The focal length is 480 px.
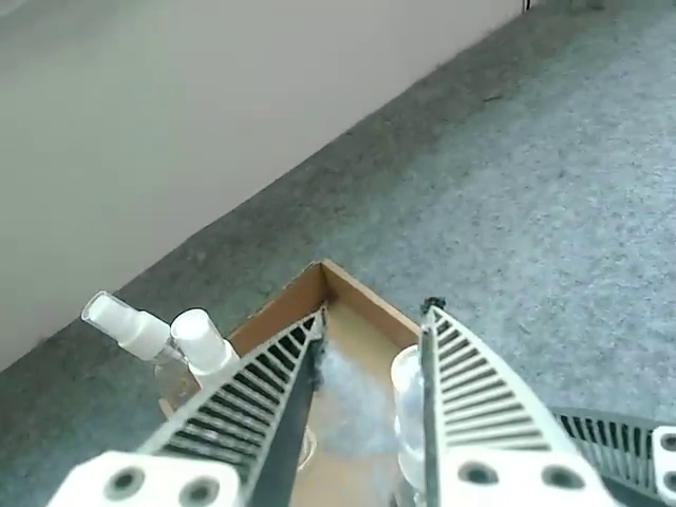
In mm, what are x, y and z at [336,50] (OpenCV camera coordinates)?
(-1, -200, 471)

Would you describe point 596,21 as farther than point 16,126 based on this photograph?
Yes

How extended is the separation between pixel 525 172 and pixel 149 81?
312 mm

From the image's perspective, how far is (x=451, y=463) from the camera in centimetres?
7.5

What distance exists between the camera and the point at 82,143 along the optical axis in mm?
372

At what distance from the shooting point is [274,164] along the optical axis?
495 mm

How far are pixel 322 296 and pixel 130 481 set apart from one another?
0.294 metres

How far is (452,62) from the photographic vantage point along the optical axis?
20.21 inches

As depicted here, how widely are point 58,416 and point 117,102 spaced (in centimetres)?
24.8

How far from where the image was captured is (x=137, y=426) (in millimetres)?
348

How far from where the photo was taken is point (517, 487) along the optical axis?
70mm

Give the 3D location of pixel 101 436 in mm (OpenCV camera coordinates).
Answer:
(-172, 134, 351)

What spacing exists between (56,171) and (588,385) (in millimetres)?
403

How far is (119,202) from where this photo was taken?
41.6 centimetres

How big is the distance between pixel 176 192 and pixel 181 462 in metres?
0.399

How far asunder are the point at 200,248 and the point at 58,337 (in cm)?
14.3

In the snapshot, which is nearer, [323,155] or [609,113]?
[609,113]

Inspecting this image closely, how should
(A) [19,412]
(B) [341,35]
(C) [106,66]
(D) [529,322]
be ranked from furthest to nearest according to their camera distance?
(B) [341,35], (A) [19,412], (C) [106,66], (D) [529,322]

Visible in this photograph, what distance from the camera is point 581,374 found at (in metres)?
0.290

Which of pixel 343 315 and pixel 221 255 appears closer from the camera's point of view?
pixel 343 315

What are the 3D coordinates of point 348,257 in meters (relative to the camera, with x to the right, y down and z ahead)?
(0.009, 0.003, 0.391)

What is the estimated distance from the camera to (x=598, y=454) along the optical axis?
0.461ft

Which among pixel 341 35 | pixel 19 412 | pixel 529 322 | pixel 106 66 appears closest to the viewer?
pixel 529 322
